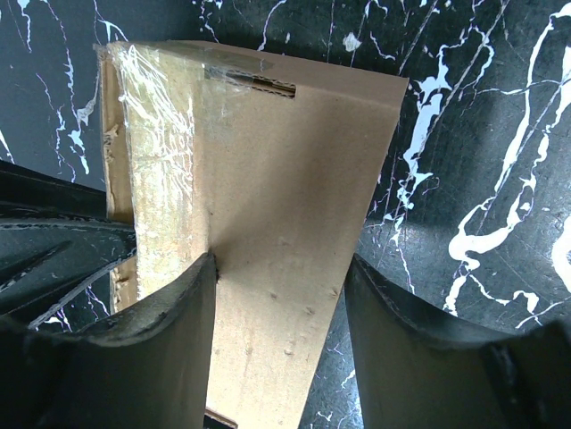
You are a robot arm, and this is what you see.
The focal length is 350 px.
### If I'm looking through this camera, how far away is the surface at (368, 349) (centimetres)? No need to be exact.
11 cm

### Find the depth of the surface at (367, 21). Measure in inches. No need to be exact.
5 in

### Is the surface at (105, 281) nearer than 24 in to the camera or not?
yes

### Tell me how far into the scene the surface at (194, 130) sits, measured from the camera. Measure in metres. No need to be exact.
0.12 m

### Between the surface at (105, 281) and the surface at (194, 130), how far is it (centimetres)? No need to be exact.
19 cm

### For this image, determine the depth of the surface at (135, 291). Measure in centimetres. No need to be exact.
17 cm

